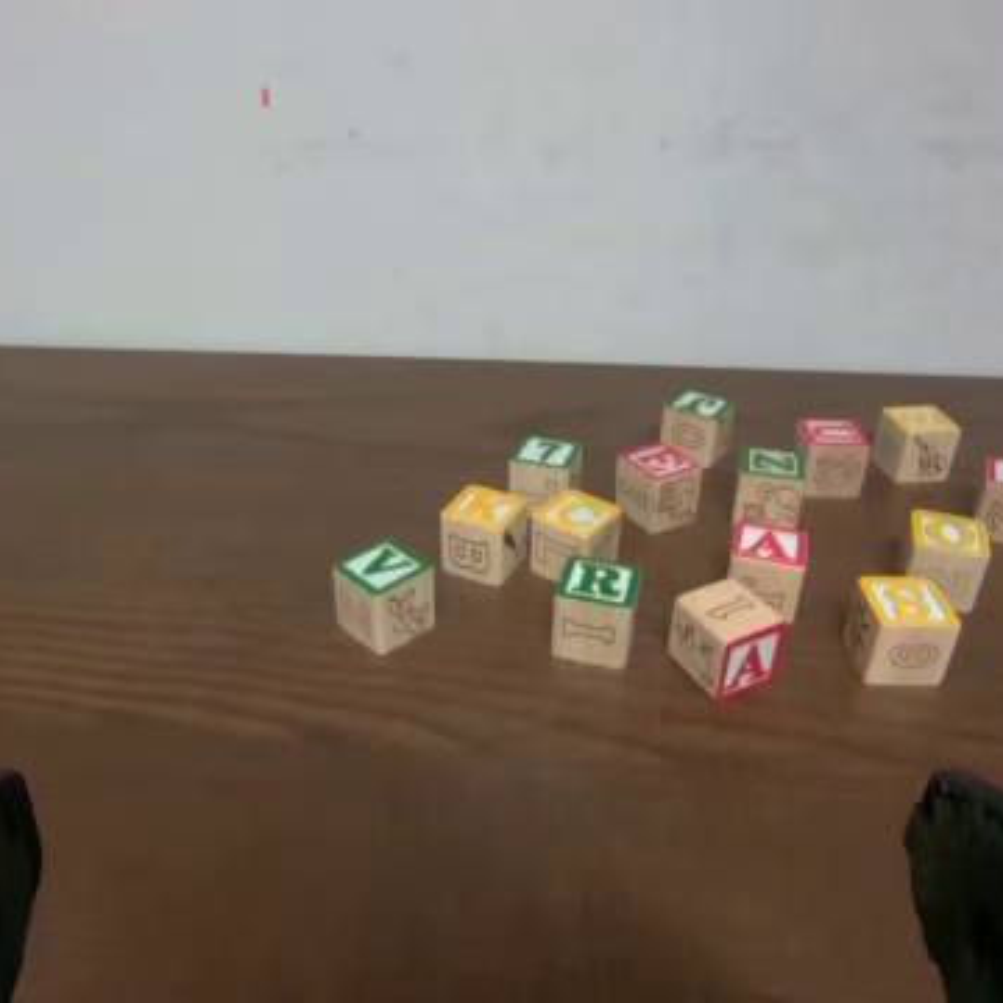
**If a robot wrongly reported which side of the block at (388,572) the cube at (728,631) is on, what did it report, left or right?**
left

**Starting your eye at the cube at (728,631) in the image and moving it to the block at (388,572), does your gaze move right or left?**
left

